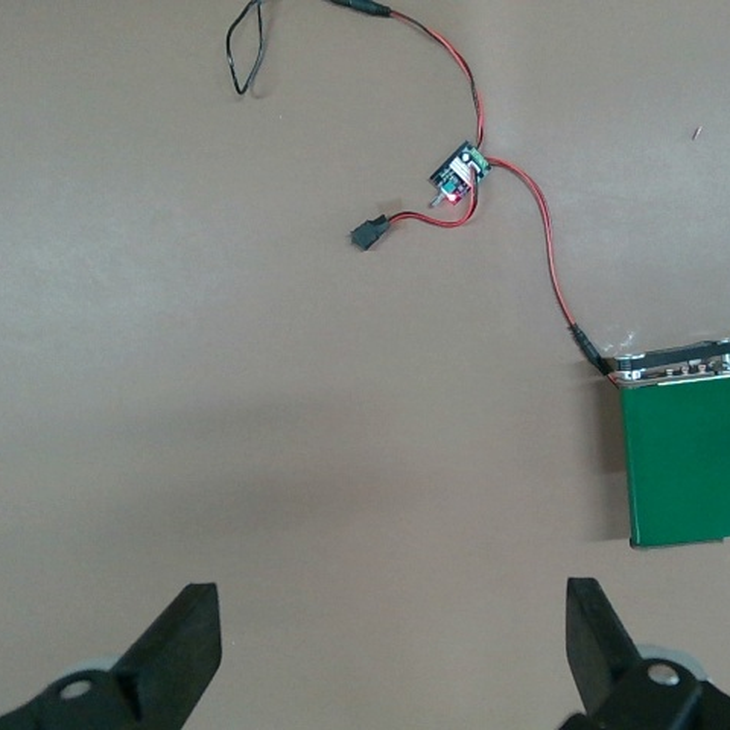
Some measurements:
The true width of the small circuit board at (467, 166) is 4 cm.
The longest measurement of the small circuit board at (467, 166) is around 6 cm.
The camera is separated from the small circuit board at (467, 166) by 55 cm.
